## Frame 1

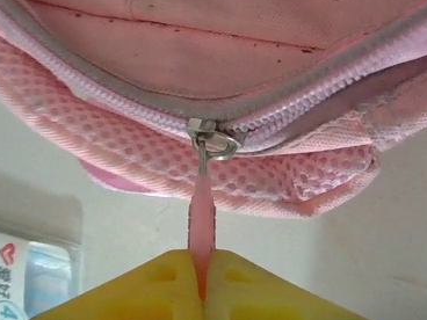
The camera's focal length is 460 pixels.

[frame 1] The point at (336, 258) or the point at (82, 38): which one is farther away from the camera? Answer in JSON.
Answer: {"result": "point at (336, 258)"}
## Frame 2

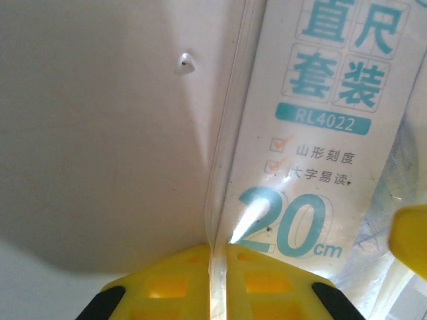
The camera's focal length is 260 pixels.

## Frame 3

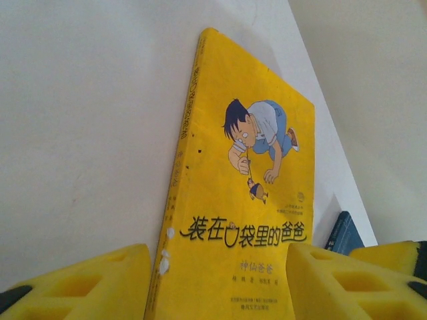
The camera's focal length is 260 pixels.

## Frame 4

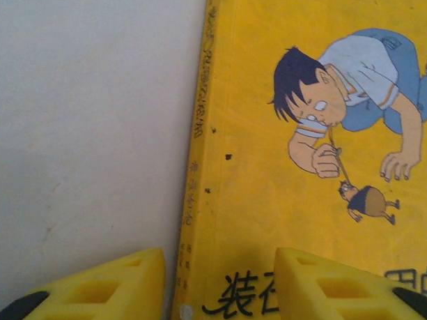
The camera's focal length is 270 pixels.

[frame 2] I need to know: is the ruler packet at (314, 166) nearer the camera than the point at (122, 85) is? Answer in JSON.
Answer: {"result": false}
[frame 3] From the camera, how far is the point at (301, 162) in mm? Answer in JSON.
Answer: {"result_mm": 247}
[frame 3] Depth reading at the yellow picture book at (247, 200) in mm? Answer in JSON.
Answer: {"result_mm": 192}
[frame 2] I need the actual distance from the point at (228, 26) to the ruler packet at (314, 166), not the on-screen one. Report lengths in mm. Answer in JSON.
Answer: {"result_mm": 49}
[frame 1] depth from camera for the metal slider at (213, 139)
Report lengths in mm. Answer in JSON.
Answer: {"result_mm": 116}
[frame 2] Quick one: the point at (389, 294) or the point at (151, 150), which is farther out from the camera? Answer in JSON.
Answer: {"result": "point at (389, 294)"}
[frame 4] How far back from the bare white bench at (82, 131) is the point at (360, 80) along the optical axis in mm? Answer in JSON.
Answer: {"result_mm": 43}
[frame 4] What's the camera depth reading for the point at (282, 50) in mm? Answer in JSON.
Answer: {"result_mm": 113}
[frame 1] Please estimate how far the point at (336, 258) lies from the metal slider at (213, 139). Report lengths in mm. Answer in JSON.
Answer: {"result_mm": 92}
